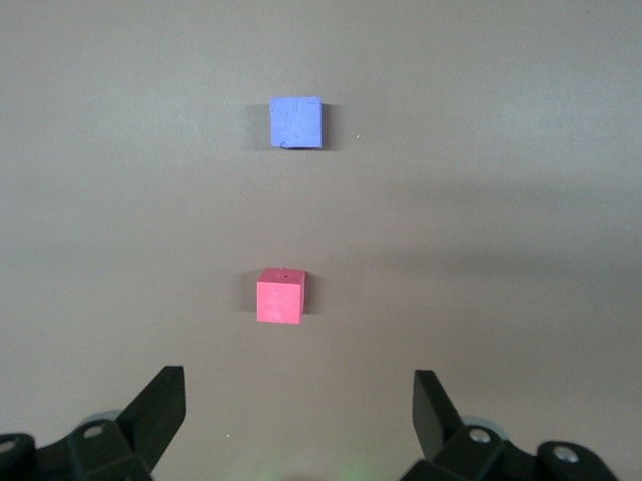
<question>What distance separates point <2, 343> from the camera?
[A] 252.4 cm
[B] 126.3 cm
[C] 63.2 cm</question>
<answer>C</answer>
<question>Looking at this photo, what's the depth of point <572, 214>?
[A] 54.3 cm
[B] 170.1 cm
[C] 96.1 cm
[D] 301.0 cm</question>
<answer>A</answer>
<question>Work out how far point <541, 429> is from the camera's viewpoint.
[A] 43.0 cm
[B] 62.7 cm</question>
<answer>B</answer>
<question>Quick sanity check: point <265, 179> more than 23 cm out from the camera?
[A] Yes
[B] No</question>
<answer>A</answer>
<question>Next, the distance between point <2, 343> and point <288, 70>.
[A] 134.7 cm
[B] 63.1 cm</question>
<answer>B</answer>
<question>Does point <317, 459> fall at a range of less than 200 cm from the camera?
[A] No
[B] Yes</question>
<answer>B</answer>
